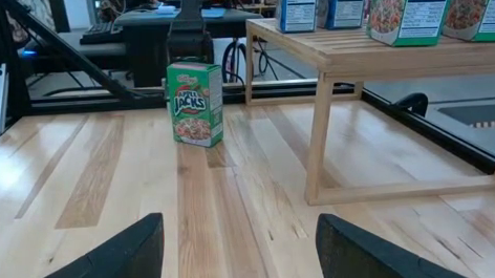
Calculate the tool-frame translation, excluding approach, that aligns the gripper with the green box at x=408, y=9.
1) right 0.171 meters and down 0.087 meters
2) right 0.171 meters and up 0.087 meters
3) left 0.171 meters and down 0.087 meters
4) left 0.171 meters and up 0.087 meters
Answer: 2)
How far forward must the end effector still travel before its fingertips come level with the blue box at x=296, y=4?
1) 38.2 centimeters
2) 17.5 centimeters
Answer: 1)
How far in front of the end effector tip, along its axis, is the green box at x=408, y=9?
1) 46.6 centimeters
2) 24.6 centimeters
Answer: 2)
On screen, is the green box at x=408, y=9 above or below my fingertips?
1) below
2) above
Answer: 2)
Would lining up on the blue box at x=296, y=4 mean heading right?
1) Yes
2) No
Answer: 1)
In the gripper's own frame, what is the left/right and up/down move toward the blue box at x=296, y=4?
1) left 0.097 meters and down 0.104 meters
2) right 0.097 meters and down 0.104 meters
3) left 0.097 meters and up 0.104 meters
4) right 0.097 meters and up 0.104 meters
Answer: 4)
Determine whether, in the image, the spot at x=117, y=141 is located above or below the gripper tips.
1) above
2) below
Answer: 1)
